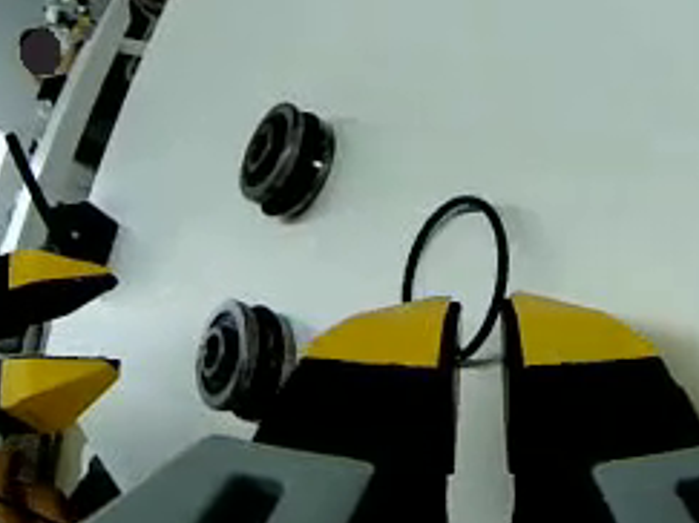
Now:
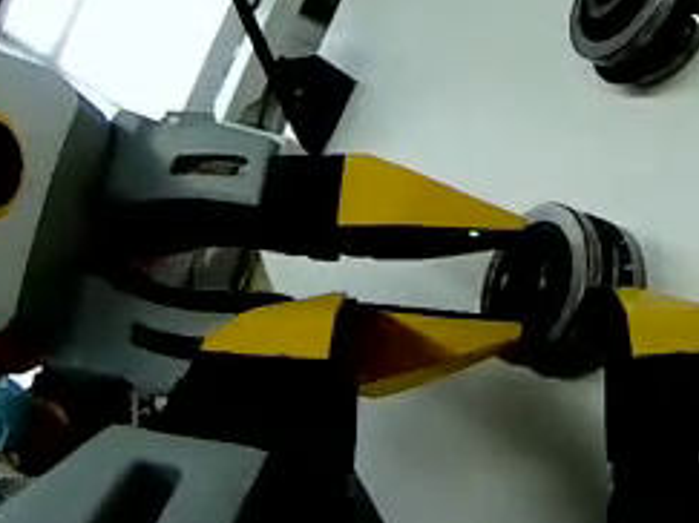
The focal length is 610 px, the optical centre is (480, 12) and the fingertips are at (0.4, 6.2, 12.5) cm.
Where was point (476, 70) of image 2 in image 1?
[197, 211]
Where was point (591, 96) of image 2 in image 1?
[255, 225]
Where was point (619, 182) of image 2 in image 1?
[273, 283]
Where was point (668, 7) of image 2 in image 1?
[293, 159]
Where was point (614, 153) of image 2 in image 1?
[268, 265]
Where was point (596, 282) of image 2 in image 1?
[251, 346]
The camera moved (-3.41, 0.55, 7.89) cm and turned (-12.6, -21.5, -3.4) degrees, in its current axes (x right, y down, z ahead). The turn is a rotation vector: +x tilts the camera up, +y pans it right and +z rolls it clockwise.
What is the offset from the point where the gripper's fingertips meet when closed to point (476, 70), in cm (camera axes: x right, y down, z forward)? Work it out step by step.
Match in image 1: (197, 211)
Lens distortion: too large to triangulate
Depth by eye ≈ 26.8 cm
Right of the camera = (x - centre x) · depth / focal length = (476 - 480) · 26.8 / 610 = -0.2 cm
Down from the camera = (y - centre y) · depth / focal length = (70 - 12) · 26.8 / 610 = 2.5 cm
From the fingertips = (right, down, depth) - fingertips = (-0.2, 2.5, 26.8) - (0.4, 6.2, 12.5) = (-0.6, -3.7, 14.3) cm
If I closed now, would that point be between the fingertips? no
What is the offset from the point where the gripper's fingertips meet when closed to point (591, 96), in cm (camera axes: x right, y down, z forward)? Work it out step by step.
Match in image 1: (255, 225)
Lens distortion: too large to triangulate
Depth by eye ≈ 18.4 cm
Right of the camera = (x - centre x) · depth / focal length = (591 - 480) · 18.4 / 610 = 3.3 cm
Down from the camera = (y - centre y) · depth / focal length = (96 - 12) · 18.4 / 610 = 2.5 cm
From the fingertips = (right, down, depth) - fingertips = (3.3, 2.5, 18.4) - (0.4, 6.2, 12.5) = (2.9, -3.7, 5.9) cm
If I closed now, would that point be between the fingertips? no
